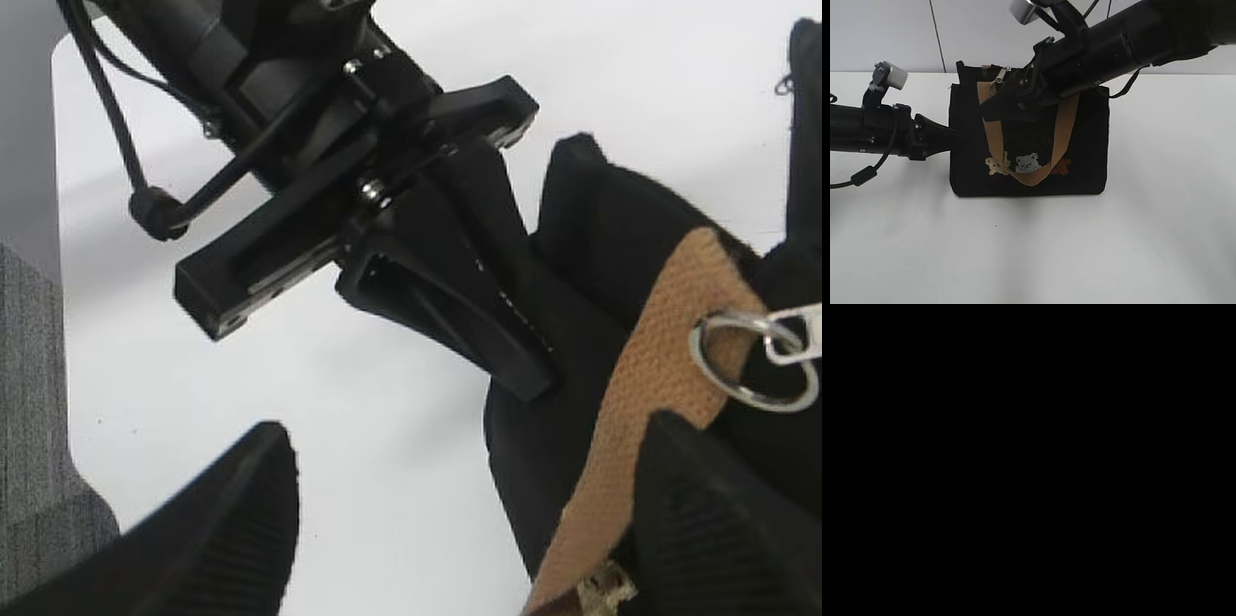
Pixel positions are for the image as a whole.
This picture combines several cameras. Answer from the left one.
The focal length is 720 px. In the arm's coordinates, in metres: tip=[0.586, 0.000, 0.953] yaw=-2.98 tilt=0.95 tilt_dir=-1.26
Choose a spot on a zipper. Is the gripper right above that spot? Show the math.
Zipper: pixel (808, 347)
Spot straight below the gripper: (538, 594)
Offset right in the image: about 0.060 m
Offset up in the image: about 0.023 m
Image right, in the arm's axes = (cos(yaw), sin(yaw)) = (cos(-2.98), sin(-2.98)) = (-0.987, -0.161)
Image up, in the arm's axes = (-sin(yaw), cos(yaw)) = (0.161, -0.987)
Move = offset right * image right + offset up * image up = 0.060 * (-0.987, -0.161) + 0.023 * (0.161, -0.987) = (-0.056, -0.032) m
New position = tip + move = (0.586, 0.000) + (-0.056, -0.032) = (0.530, -0.032) m
Distance to move = sqrt((-0.056)^2 + (-0.032)^2) = 0.064 m
Lined up (within 0.02 m)? 0.064 >= 0.02, so no
